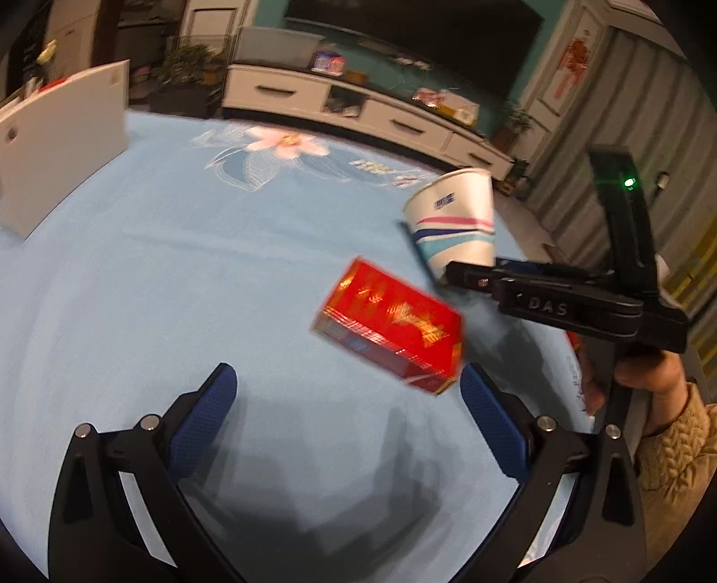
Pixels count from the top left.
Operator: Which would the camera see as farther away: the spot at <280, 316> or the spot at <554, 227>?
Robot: spot at <554, 227>
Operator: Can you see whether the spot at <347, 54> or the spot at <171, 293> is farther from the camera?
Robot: spot at <347, 54>
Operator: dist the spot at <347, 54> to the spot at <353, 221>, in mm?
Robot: 1777
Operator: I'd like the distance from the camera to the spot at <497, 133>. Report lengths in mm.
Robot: 1669
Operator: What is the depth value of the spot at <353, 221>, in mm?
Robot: 249
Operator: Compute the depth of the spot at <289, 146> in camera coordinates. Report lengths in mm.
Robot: 315
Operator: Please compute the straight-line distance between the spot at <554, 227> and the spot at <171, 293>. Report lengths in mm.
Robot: 2591
